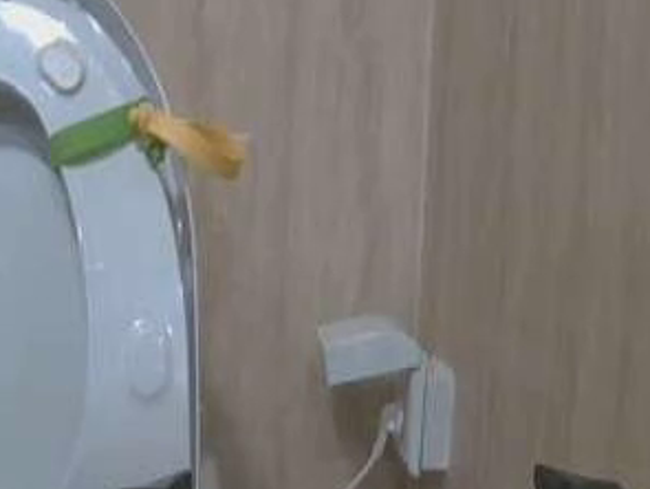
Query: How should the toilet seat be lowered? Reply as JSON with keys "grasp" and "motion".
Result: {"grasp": "hold the loose end of the strap tied to the seat", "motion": "pull gently and lower the seat slowly so it doesn't slam"}
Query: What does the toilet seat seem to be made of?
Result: Glossy white plastic
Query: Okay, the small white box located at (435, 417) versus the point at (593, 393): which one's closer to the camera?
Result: The point at (593, 393) is in front.
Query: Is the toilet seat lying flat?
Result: No, the toilet seat is raised.
